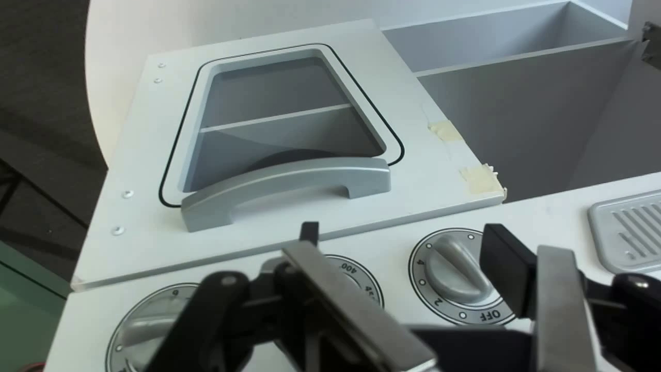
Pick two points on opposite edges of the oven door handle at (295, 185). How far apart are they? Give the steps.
Physical size ≈ 12.1 cm
Edges: (180, 209), (388, 166)
Apparent size = √((388 − 180)² + (209 − 166)²) = 212 px
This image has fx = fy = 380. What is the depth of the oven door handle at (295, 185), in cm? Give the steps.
Distance from the camera = focal length × physical size / apparent size = 380 × 12.1 / 212 = 21.7 cm
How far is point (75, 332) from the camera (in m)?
0.184
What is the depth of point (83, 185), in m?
1.395
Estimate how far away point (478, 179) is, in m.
0.234
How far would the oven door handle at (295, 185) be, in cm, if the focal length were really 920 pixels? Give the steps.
Distance from the camera = focal length × physical size / apparent size = 920 × 12.1 / 212 = 52.5 cm
